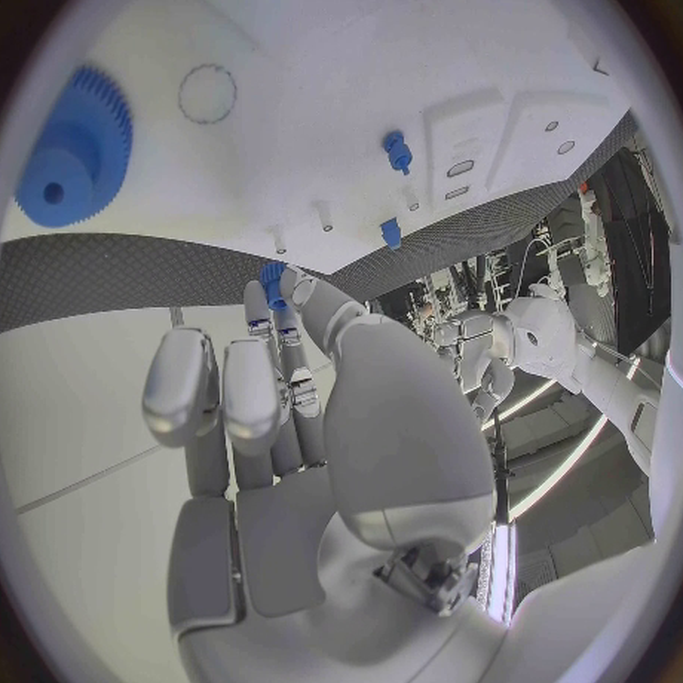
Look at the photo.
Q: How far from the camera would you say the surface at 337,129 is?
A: Estimated at 8.7cm.
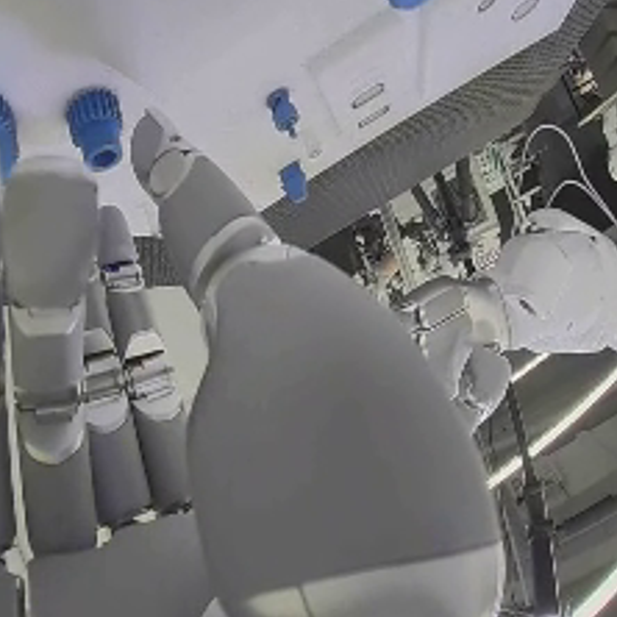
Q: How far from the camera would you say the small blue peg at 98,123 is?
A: Estimated at 11.8cm.
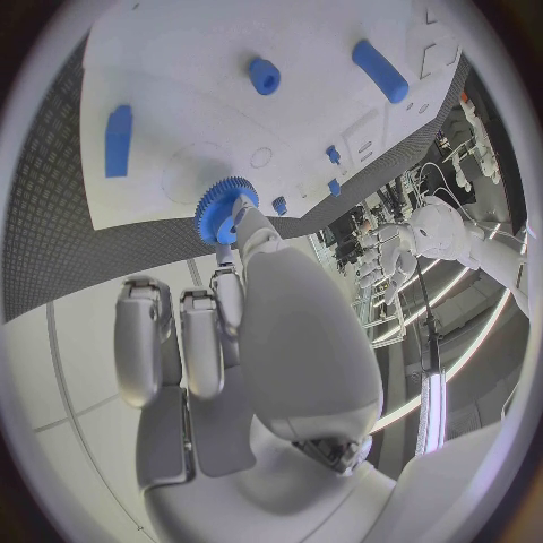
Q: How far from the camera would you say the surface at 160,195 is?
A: Estimated at 11.2cm.
